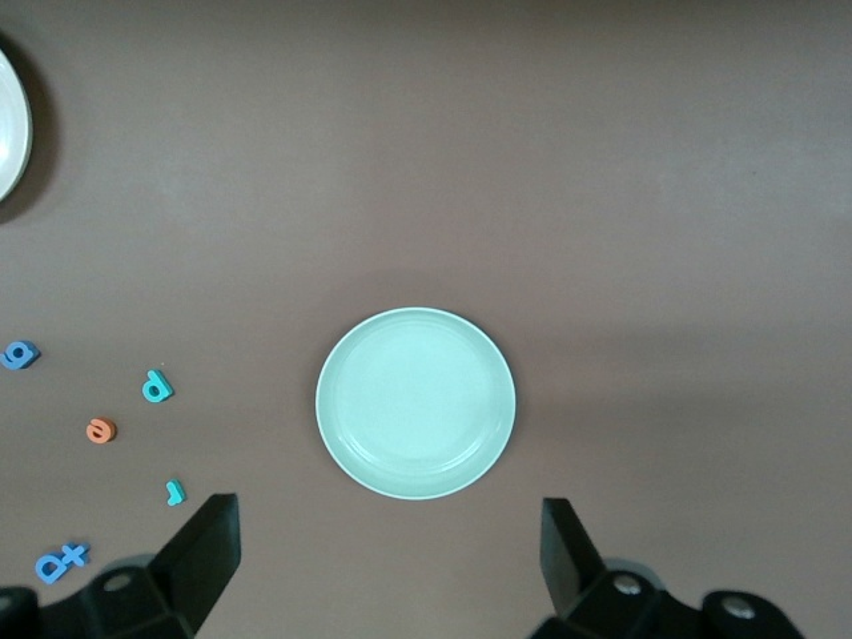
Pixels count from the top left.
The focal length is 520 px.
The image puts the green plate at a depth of 53 centimeters.
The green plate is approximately 20 centimeters in width.
